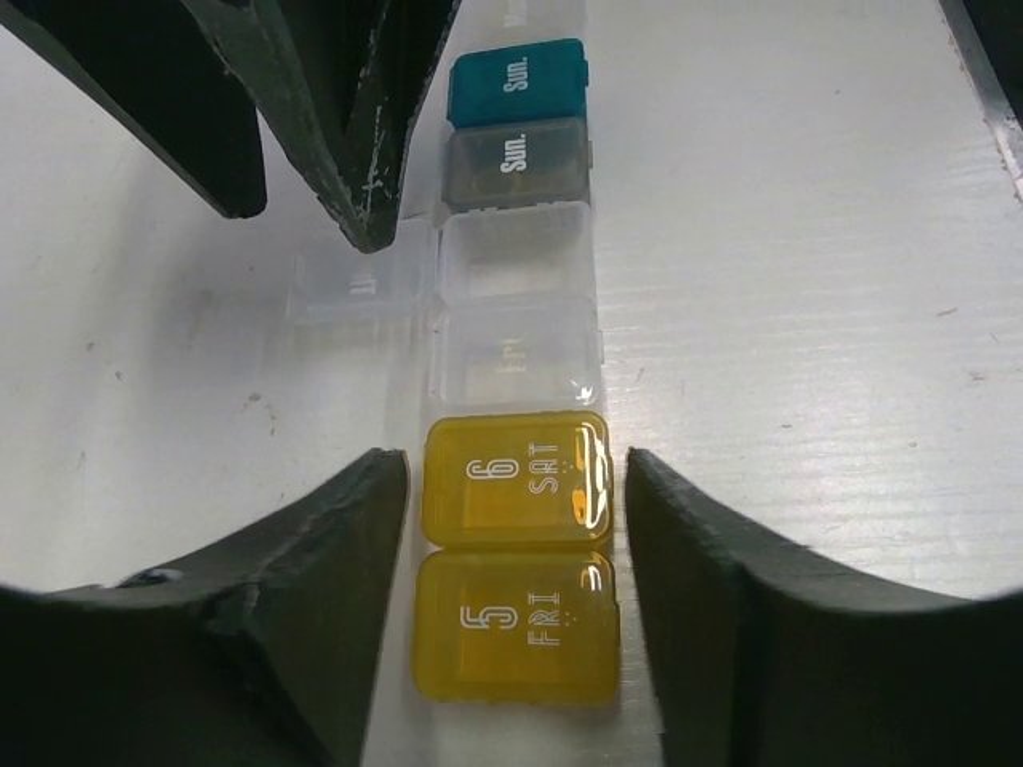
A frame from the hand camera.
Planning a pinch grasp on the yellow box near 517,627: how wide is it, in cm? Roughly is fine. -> 3
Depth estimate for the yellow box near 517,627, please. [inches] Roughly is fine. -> 5
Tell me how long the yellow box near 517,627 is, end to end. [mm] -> 40
